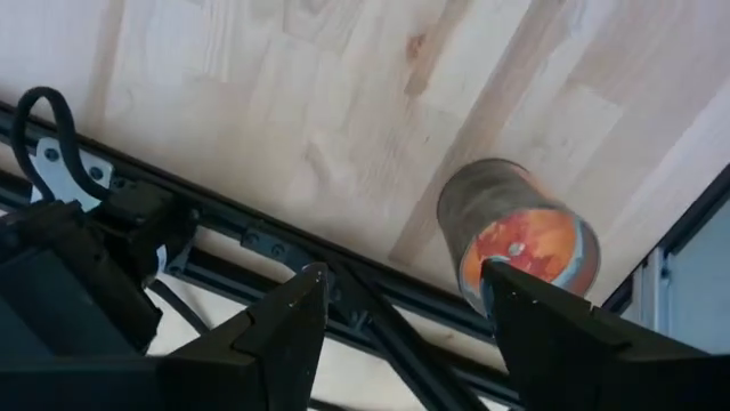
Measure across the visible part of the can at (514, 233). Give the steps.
Physical span ~ 7.0 cm
Edges: (451, 253), (576, 214)
Span in the image = sqrt((576 - 451)**2 + (253 - 214)**2) = 131 px
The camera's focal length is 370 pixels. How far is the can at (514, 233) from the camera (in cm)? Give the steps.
Depth = focal length * physical span / span in the image = 370 * 7.0 / 131 = 19.8 cm
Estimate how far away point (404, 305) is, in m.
0.304
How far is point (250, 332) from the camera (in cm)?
6.5
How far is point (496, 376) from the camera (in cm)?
34.4
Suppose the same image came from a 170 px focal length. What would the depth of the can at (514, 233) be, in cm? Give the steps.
Depth = focal length * physical span / span in the image = 170 * 7.0 / 131 = 9.1 cm
